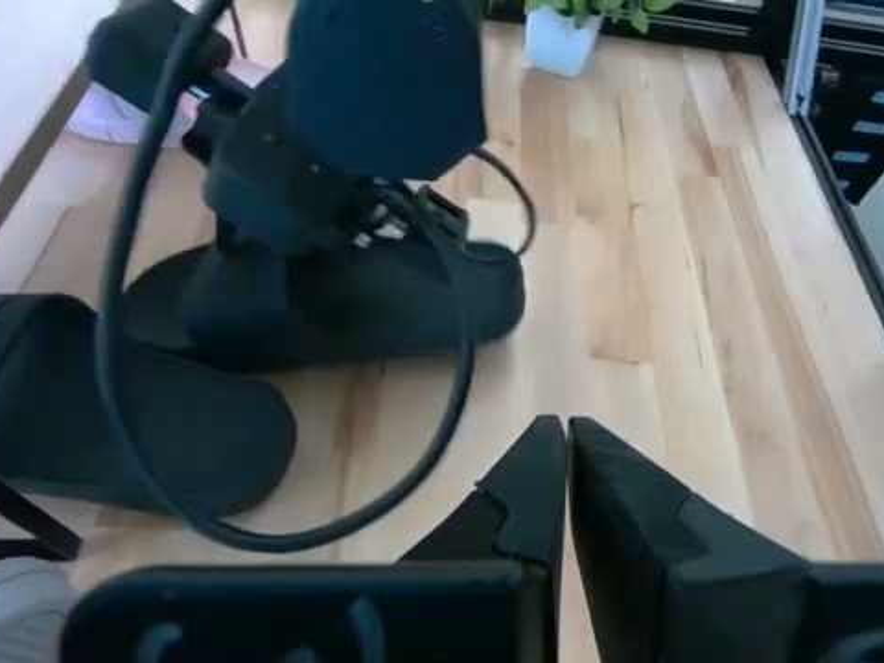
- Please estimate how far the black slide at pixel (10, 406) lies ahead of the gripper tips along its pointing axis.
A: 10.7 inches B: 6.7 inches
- B
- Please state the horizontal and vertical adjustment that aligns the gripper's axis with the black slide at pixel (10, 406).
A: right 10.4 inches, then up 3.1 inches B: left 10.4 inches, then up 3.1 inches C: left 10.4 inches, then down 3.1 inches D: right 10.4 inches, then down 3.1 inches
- C
